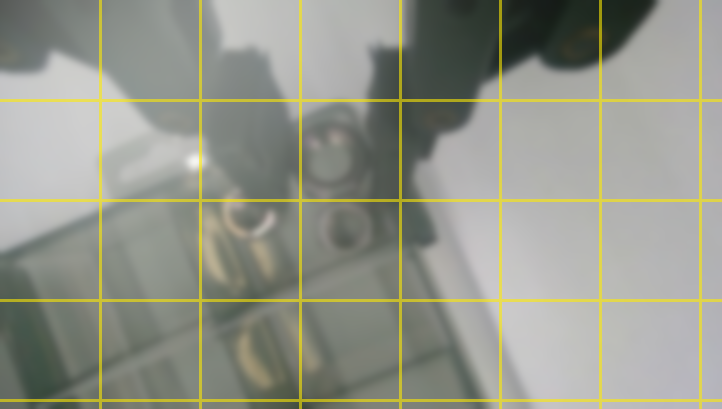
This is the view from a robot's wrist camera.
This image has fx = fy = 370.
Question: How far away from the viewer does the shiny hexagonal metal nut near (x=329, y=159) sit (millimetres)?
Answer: around 90 mm

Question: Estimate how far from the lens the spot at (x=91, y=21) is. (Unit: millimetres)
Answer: around 46 mm

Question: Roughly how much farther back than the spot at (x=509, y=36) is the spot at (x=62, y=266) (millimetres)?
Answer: around 93 mm

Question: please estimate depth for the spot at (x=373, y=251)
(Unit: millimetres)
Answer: around 145 mm

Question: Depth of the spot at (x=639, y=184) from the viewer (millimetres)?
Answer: around 145 mm

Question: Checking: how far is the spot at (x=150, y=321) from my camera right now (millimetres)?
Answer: around 155 mm

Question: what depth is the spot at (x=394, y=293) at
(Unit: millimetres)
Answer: around 149 mm

